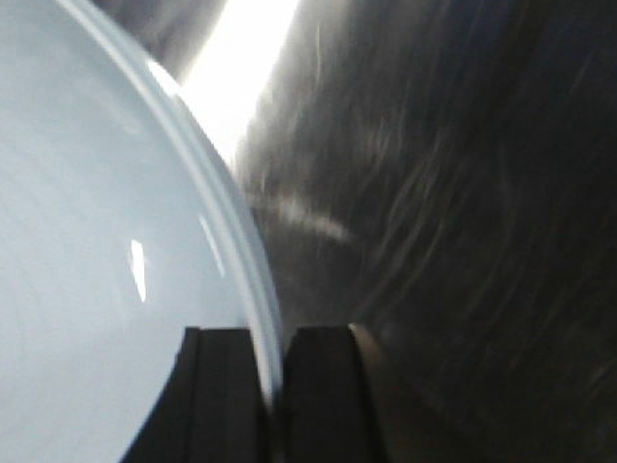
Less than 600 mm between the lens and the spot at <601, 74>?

Yes.

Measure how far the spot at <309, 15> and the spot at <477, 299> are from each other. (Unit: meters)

I'd say 0.163 m.

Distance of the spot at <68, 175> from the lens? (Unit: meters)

I'd say 0.131 m.

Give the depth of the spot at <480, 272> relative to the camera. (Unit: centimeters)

Depth: 28.2 cm.

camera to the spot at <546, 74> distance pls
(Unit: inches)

That's 12.2 in.

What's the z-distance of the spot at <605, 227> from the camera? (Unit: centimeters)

I'd estimate 28.2 cm.

